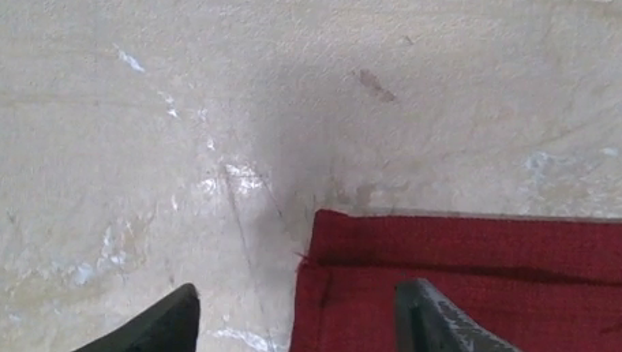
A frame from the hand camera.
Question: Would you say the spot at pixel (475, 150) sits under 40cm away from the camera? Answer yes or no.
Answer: yes

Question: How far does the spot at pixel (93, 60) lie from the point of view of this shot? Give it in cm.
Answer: 17.7

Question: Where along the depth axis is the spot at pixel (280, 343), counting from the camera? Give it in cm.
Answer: 18.6

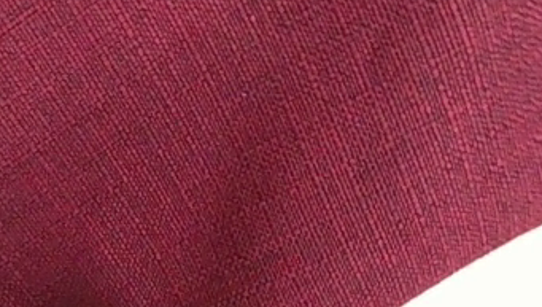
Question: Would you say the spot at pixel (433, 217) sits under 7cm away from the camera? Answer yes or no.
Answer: no

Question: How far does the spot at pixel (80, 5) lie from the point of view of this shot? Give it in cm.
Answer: 11.7

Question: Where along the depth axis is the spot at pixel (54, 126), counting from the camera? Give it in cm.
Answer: 12.2

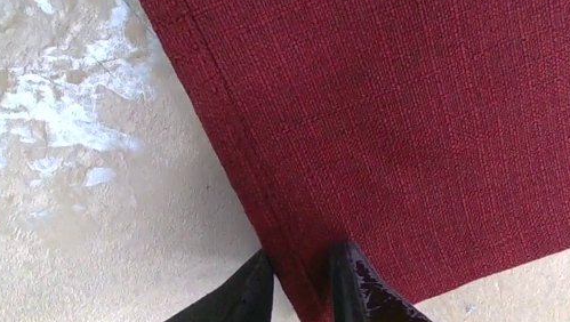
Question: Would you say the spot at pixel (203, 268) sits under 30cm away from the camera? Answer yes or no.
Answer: yes

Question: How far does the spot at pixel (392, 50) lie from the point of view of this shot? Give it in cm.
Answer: 12.5

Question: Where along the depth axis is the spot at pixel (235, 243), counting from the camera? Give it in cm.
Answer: 14.7

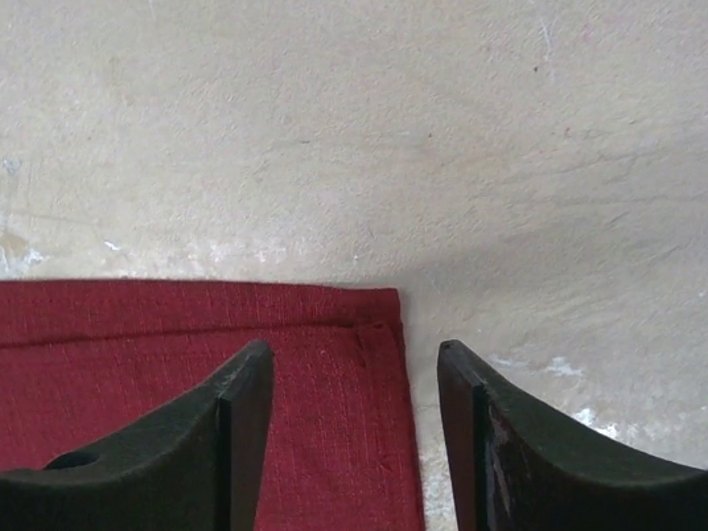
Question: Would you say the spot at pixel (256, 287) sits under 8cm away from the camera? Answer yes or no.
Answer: no

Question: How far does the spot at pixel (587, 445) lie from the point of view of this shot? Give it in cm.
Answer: 7.8

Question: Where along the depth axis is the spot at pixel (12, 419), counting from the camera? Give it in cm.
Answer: 21.1

